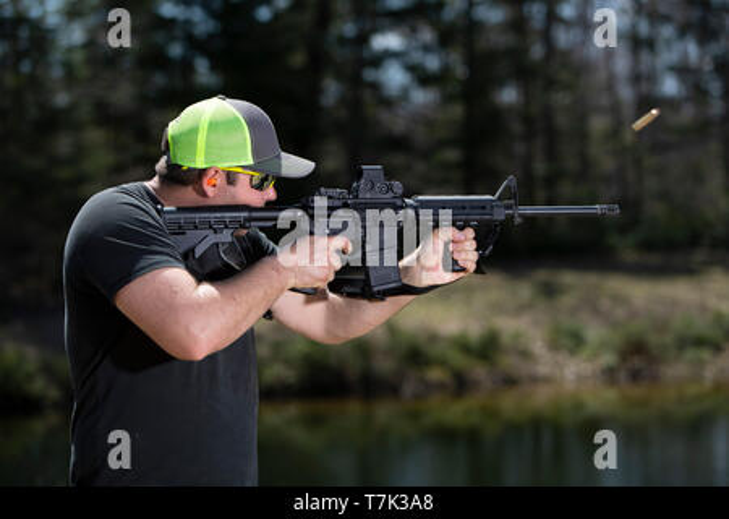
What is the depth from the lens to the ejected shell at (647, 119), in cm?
358.8
